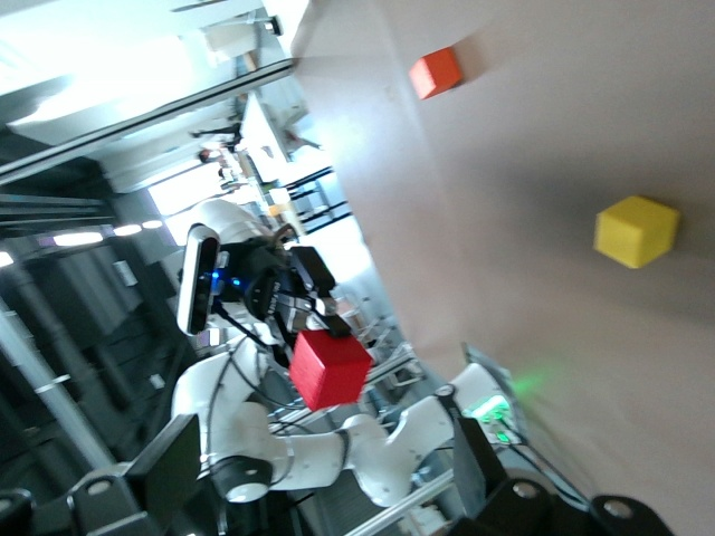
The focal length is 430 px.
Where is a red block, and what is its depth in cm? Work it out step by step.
Location: (329, 367)
Edge pixels: (291, 365), (364, 380)
Size in the image = √((364 - 291)² + (380 - 365)²) = 75 px
True size ≈ 7.5 cm
Distance from the camera = focal length × true size / size in the image = 430 × 7.5 / 75 = 43.0 cm
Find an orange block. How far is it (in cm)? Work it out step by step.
Location: (436, 73)
Edge pixels: (412, 82), (457, 64)
Size in the image = √((457 - 412)² + (82 - 64)²) = 48 px
True size ≈ 7.1 cm
Distance from the camera = focal length × true size / size in the image = 430 × 7.1 / 48 = 63.6 cm
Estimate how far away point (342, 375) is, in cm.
40.2
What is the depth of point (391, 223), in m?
1.24
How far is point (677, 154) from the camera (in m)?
0.40
